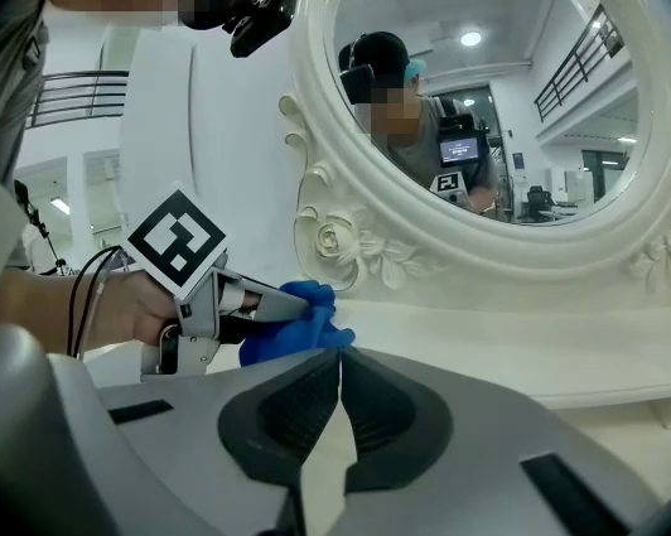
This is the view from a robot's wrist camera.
Out of pixel column 482, row 336 and pixel column 174, row 270, closest to the camera is pixel column 174, row 270.
Out of pixel column 438, row 199 and pixel column 322, row 356, closest to the camera is pixel column 322, row 356.
The depth of pixel column 390, row 177 is 21.8 cm.
Pixel column 399, row 202 is at a depth of 22.2 cm.
As the crow flies, pixel column 174, row 270 to pixel column 390, row 177 is 24.1 cm.
As far as I can tell, pixel column 440, row 289 is 24.3 cm from the camera.
